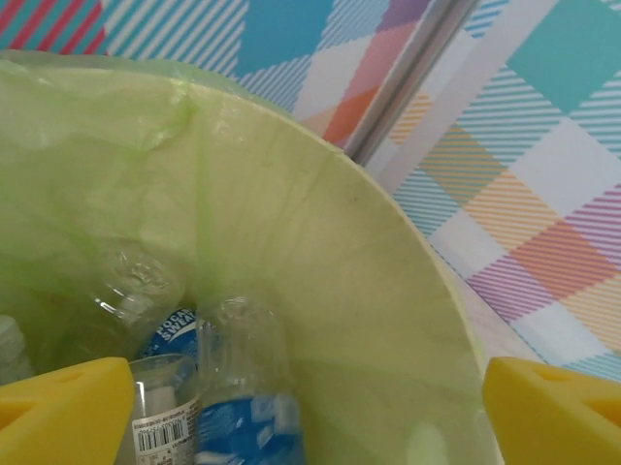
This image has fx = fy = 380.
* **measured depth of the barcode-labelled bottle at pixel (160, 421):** 22.5 cm.
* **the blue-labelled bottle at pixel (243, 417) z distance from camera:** 22.2 cm.
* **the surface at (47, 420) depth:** 6.5 cm.
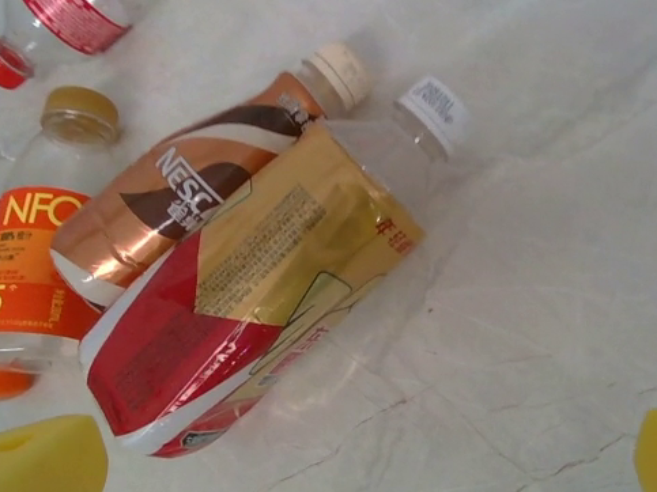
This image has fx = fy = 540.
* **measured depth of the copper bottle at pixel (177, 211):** 23.5 cm.
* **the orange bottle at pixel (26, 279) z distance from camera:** 26.1 cm.
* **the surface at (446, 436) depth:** 21.0 cm.
